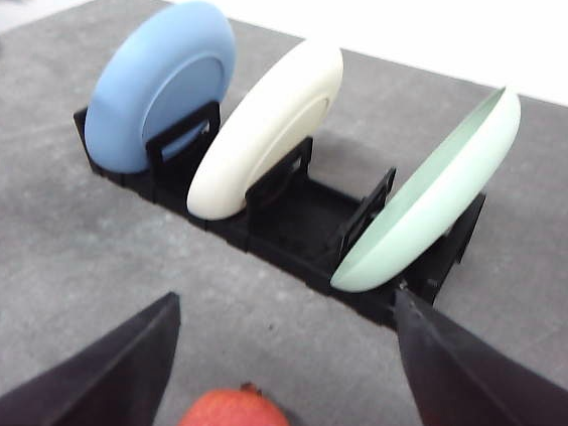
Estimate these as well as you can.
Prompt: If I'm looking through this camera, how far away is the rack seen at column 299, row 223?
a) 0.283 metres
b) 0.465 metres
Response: b)

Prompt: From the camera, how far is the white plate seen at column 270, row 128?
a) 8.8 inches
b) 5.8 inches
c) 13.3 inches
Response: c)

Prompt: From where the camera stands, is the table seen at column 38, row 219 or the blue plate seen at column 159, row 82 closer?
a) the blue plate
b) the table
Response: a)

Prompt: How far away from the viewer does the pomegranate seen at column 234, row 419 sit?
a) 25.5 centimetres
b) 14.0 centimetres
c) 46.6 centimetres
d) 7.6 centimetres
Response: a)

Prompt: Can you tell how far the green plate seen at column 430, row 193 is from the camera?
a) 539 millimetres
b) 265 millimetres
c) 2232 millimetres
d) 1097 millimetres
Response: b)

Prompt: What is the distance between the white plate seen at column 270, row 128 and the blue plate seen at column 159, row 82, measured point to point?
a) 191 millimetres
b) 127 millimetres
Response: b)

